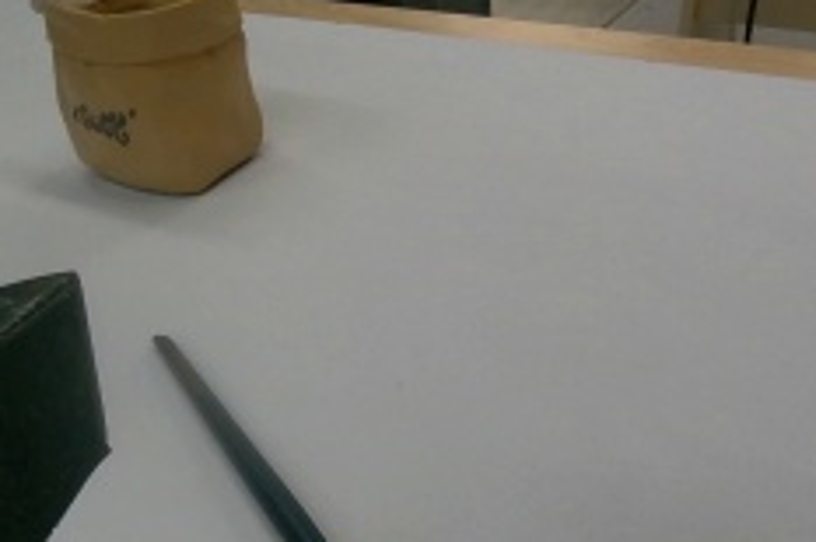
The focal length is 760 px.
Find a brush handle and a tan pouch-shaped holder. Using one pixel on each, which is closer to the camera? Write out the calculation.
Brush handle: pixel (281, 508), depth: about 18.4 cm
Tan pouch-shaped holder: pixel (159, 106), depth: about 29.6 cm
Comparison: 18.4 < 29.6
Answer: brush handle
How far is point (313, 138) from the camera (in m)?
0.360
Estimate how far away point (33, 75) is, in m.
0.454
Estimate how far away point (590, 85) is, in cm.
38.9
